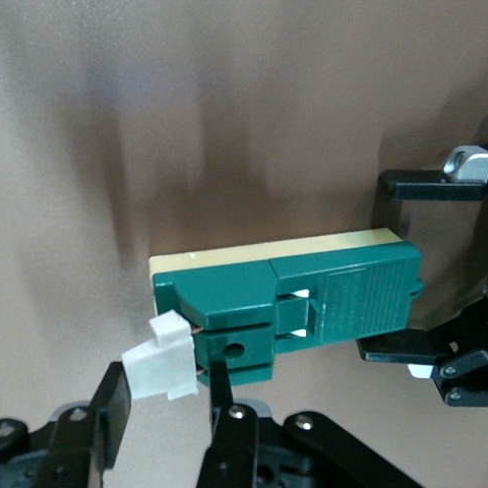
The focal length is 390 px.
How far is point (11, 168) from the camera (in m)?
0.157
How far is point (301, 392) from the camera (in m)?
0.239
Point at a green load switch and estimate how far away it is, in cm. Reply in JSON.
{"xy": [262, 300], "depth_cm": 15.0}
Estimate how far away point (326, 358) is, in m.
0.229
